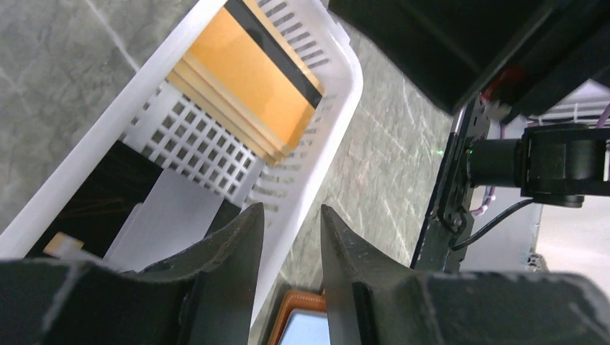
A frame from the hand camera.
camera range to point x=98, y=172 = 5.3 inches.
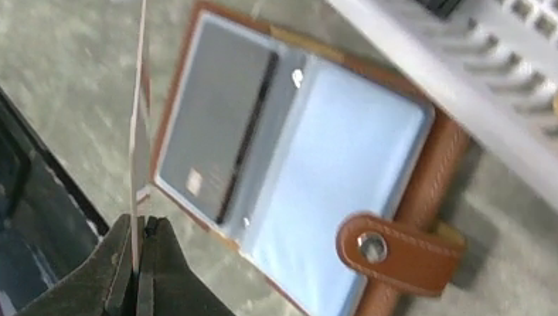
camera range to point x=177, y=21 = 12.8 inches.
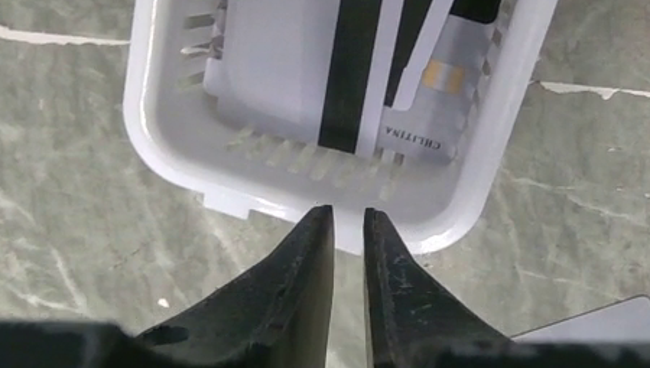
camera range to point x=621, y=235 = 8.0 inches.
